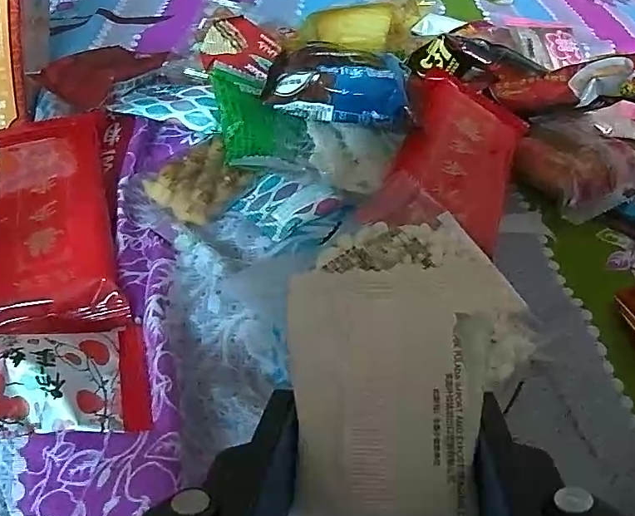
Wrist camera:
Distance from camera: which is greater, the red pack at 49,213 or the red-and-white fruit packet at 36,388?
the red pack

Need depth of point 41,27 from the camera. Use cm. Roughly is fine.
26 cm

From where this photo was taken, how far away is the white snack packet at 386,321? Use cm. Roughly is fine.
10 cm

Looking at this photo, would you say point 470,508 is nearer to the camera than point 603,74? (Y/N)
Y

Calculate the distance from the white snack packet at 386,321 to the red-and-white fruit packet at 36,388. Use cm. Roughly is fine.
10 cm

Depth reading at point 320,233? Use cm. Roughly is fine.
22 cm

how far away is point 72,207 from the camera in this shot
Use cm. Roughly is fine.
20 cm

Point 561,165 or point 371,364: which one is nearer the camera?
point 371,364

